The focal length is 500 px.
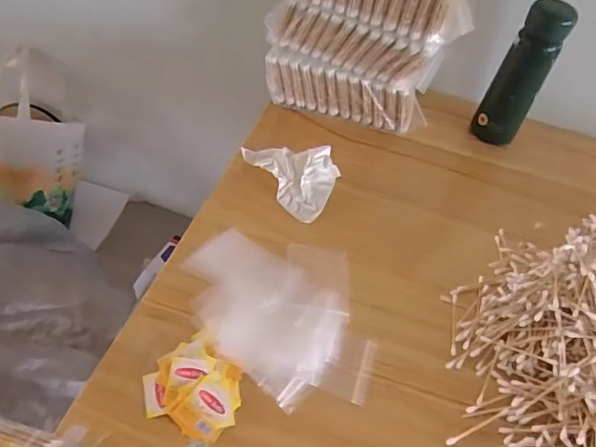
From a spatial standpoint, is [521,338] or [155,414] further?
[521,338]

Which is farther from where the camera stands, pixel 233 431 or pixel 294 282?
pixel 294 282

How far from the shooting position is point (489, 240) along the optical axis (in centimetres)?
64.7

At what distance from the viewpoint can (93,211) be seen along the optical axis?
1.556m

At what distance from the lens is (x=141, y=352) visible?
494 mm

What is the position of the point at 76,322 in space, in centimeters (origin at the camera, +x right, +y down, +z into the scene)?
(-48.7, 21.9, 110.7)

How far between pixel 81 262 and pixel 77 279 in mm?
55

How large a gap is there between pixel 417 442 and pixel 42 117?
1302 millimetres

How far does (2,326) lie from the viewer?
102.1 centimetres

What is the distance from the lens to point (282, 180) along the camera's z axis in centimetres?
66.2

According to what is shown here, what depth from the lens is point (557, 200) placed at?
0.722 meters

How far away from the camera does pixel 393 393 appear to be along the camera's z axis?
49.3 cm

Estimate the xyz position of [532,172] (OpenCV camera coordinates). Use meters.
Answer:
(0.350, -0.076, 0.752)

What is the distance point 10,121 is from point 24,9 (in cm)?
85.7

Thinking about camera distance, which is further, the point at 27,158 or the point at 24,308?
the point at 27,158

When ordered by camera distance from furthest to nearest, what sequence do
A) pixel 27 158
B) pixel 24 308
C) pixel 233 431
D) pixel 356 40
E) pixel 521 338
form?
pixel 27 158 → pixel 24 308 → pixel 356 40 → pixel 521 338 → pixel 233 431

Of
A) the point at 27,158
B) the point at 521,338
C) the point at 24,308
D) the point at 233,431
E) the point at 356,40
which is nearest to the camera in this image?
the point at 233,431

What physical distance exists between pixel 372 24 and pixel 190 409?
0.513m

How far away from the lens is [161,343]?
0.504 m

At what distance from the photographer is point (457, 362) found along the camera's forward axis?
52.4cm

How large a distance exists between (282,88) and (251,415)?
491mm

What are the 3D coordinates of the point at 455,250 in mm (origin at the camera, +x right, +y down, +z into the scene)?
(197, 34, 630)

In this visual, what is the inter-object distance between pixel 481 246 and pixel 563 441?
0.241 meters
